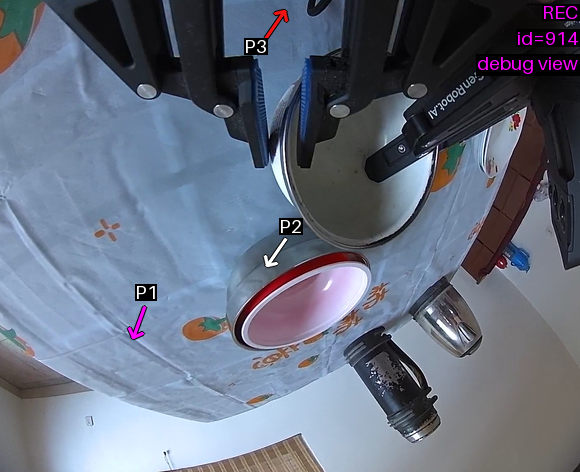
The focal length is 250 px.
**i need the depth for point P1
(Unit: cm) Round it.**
22

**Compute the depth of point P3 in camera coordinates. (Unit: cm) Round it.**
11

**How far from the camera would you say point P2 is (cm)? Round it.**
17

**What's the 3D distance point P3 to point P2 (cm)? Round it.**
16

